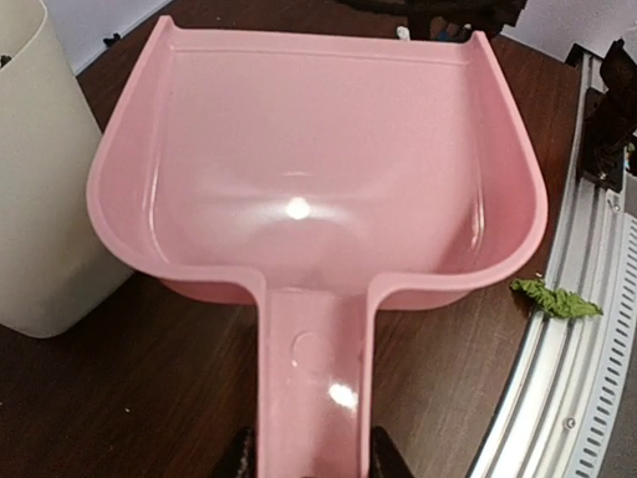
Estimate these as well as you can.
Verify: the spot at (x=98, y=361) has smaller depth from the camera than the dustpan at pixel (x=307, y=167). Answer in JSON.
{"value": false}
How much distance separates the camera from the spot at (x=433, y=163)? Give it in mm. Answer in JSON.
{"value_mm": 147}
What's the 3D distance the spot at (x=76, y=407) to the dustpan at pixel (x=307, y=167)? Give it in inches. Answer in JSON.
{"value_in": 13.5}
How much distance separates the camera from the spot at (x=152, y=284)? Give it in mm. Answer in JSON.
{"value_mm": 390}
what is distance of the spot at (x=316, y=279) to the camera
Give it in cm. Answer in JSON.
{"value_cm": 13.3}
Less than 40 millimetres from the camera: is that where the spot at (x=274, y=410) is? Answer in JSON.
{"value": false}
